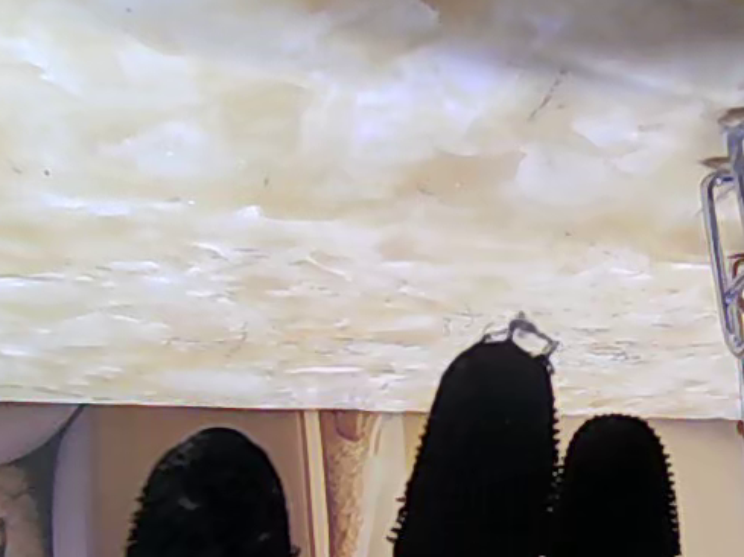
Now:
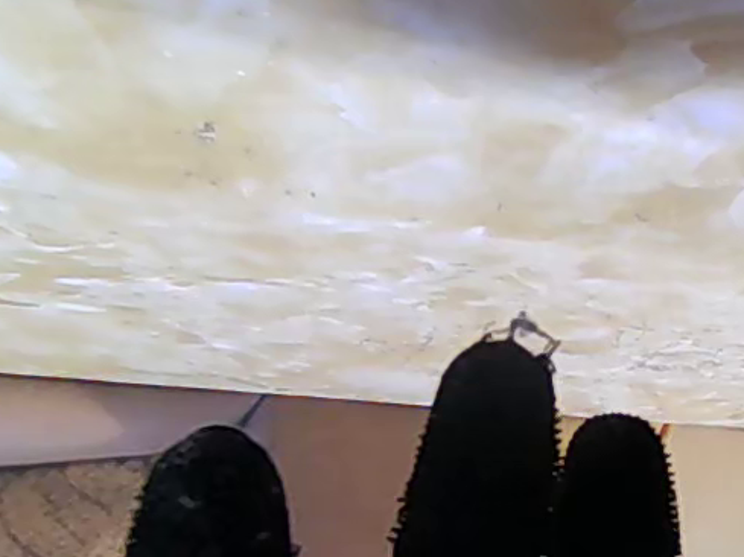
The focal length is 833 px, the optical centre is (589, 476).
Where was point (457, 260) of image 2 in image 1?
[241, 245]
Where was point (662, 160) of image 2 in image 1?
[426, 124]
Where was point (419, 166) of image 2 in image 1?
[156, 136]
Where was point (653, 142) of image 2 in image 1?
[409, 103]
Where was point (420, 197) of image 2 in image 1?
[172, 172]
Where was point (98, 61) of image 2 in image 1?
out of view
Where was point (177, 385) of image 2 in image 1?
out of view
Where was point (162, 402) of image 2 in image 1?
out of view
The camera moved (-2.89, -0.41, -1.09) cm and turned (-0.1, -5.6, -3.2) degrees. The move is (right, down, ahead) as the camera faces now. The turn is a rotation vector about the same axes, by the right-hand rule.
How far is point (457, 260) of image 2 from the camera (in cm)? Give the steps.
Match in image 1: (241, 245)
Lens distortion: small
Without the rotation = (241, 245) rotated by (0.1, 5.6, 3.2) degrees = (346, 235)
Shift in x = 346 - 457 = -111 px
Pixels from centre = 346 - 589 = -243 px
Depth = (focal length * move right - pixels from centre * move ahead) / shift = (833 * (-2.89) - (-243) * (-1.09)) / (-111) = (-2407.37 - 264.87) / (-111) = -2672.24 / (-111) = 24.1 cm
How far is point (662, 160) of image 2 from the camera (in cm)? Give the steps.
Match in image 1: (426, 124)
Lens distortion: small
Without the rotation = (426, 124) rotated by (0.1, 5.6, 3.2) degrees = (529, 121)
Shift in x = 529 - 662 = -133 px
Pixels from centre = 529 - 589 = -60 px
Depth = (focal length * move right - pixels from centre * move ahead) / shift = (833 * (-2.89) - (-60) * (-1.09)) / (-133) = (-2407.37 - 65.4) / (-133) = -2472.77 / (-133) = 18.6 cm
